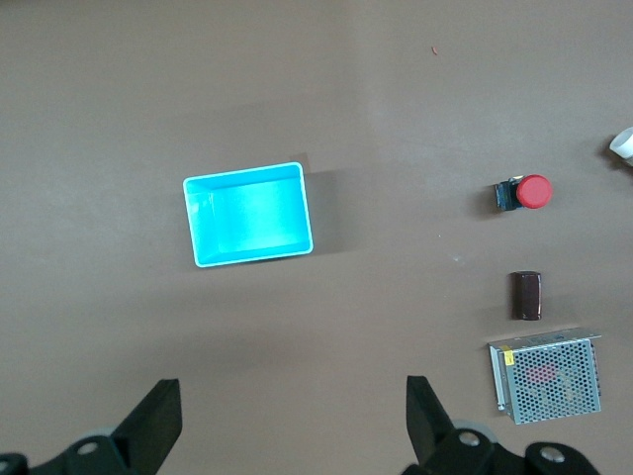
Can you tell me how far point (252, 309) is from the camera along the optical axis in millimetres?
533

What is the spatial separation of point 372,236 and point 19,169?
19.71 inches

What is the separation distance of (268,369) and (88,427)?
28.2 centimetres

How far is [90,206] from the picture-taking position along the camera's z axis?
1.744 feet

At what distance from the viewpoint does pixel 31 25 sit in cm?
51.7

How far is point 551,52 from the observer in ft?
1.62

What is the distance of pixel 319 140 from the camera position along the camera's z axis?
51.3 cm

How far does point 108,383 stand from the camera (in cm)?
54.9

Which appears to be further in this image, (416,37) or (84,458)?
(416,37)

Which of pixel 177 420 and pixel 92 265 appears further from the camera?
pixel 92 265

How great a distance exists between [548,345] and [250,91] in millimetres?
510

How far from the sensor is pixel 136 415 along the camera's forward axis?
121mm

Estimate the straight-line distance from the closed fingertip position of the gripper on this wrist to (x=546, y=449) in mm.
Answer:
96

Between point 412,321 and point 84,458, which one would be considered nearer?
point 84,458

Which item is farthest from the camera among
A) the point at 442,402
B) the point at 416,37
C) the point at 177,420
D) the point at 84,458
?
the point at 442,402

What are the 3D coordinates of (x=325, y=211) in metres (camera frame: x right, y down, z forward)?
(0.008, -0.041, 0.519)

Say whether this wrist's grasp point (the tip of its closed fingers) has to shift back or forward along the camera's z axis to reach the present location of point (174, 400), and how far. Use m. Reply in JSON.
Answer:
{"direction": "back", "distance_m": 0.019}

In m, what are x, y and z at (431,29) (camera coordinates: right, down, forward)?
(0.146, -0.277, 0.496)

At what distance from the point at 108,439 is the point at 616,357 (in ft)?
2.06

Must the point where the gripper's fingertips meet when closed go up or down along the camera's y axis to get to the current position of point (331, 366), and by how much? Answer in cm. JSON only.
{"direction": "down", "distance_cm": 11.2}

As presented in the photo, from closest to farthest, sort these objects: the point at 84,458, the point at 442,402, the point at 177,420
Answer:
the point at 84,458, the point at 177,420, the point at 442,402

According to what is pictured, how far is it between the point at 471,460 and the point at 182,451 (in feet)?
1.88

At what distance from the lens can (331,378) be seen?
53.6 centimetres

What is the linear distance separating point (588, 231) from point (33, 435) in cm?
83.8

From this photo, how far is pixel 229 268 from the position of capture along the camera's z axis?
0.53 meters

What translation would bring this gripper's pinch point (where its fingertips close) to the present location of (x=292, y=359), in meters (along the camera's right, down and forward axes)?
(-0.028, 0.103, 0.372)

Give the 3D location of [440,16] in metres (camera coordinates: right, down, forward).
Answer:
(0.158, -0.293, 0.495)
